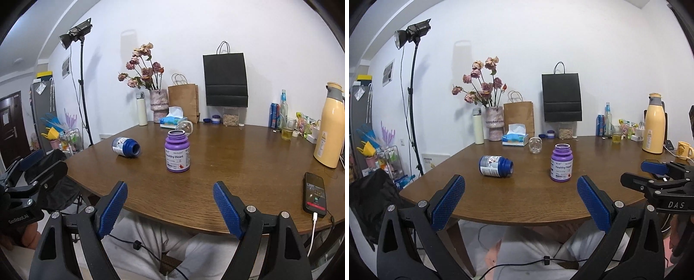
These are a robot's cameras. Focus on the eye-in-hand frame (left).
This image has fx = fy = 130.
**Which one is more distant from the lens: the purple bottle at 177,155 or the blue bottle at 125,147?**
blue bottle

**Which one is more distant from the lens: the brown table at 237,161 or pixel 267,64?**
pixel 267,64

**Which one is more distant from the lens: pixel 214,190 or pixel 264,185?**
pixel 264,185

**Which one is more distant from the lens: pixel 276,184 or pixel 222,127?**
pixel 222,127

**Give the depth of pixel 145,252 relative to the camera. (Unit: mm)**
262

